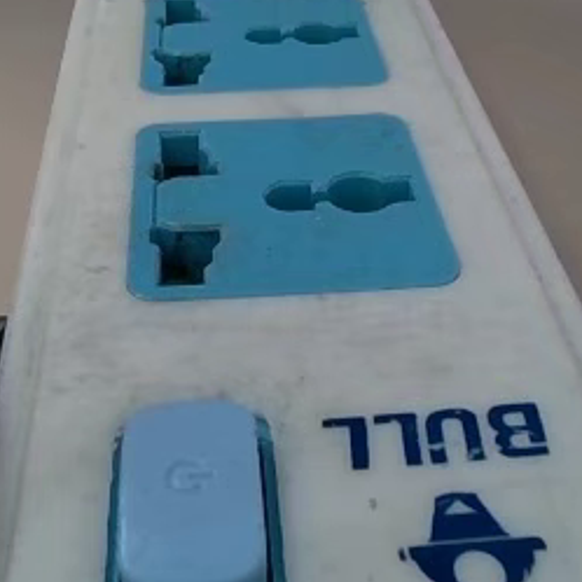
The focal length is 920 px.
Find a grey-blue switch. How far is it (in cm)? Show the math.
Location: (188, 510)
Edges: (111, 515), (267, 515)
Size in pixels = 267 − 111 = 156 px
Actual size ≈ 1.1 cm
Depth = focal length × actual size ÷ size in pixels = 920 × 1.1 ÷ 156 = 6.5 cm
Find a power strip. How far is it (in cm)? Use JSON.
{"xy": [279, 312], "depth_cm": 8.6}
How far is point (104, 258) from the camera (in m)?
0.093
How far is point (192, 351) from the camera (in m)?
0.082
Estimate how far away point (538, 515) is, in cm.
6.8
